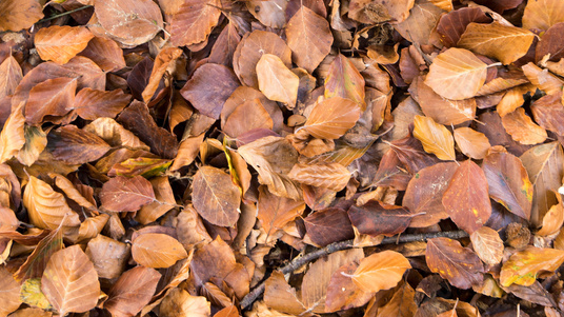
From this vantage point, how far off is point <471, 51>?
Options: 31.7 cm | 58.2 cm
58.2 cm
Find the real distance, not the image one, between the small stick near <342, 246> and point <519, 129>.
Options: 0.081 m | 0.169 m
0.169 m
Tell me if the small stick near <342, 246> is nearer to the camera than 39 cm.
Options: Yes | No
No
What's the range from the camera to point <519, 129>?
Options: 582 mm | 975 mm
582 mm
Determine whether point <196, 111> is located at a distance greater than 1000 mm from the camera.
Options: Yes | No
No
